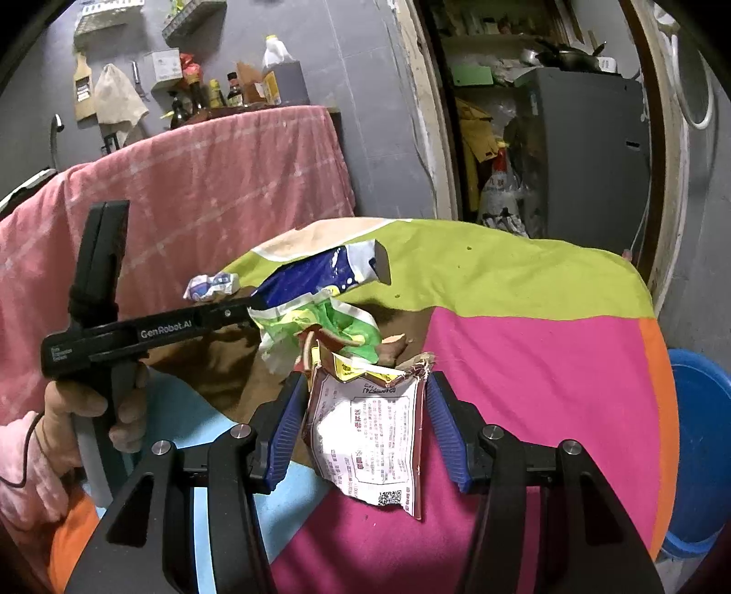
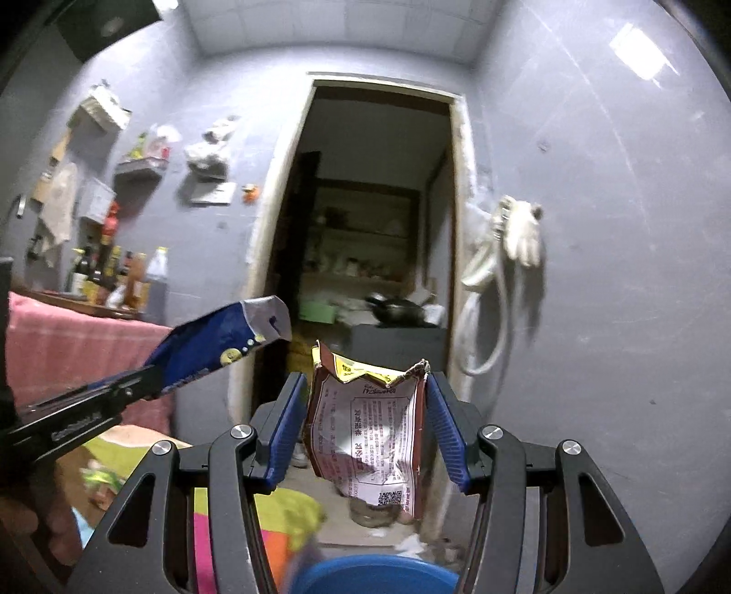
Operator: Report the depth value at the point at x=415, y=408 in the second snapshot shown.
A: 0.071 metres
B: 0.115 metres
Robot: B
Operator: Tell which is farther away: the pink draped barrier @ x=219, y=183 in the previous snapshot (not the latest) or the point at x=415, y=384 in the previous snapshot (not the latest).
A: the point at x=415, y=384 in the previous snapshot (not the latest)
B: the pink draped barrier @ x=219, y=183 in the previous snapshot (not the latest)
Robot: B
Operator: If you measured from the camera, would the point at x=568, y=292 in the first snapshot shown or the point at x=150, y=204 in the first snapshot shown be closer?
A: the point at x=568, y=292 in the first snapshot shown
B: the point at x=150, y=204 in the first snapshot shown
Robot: A
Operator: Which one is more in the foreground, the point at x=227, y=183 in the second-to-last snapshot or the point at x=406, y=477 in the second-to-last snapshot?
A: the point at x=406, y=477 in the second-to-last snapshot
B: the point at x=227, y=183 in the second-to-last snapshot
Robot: A
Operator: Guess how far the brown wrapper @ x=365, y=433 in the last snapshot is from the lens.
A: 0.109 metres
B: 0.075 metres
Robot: A
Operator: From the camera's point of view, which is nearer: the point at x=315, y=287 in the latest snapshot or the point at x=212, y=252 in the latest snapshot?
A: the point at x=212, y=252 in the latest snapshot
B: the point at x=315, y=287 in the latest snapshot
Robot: A
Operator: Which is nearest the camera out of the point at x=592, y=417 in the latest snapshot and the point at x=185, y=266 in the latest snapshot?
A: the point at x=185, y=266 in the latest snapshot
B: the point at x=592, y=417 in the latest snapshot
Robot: B
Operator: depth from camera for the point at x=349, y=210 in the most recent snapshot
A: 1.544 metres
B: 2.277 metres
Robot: B
